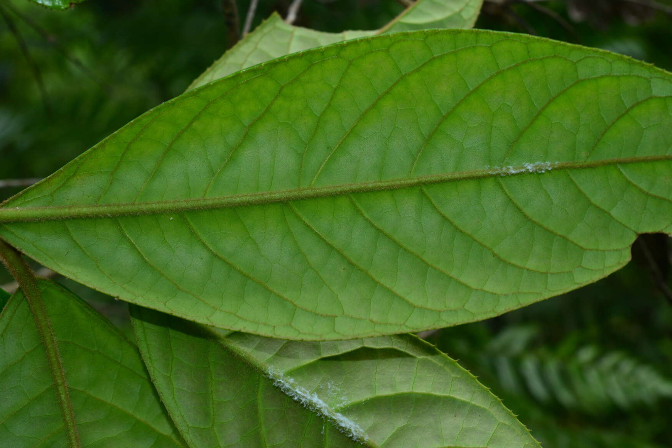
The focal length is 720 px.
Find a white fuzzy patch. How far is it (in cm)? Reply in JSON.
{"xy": [317, 404], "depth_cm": 13.0}
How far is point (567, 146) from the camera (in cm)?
12.6
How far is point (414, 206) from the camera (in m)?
0.127
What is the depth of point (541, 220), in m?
0.127
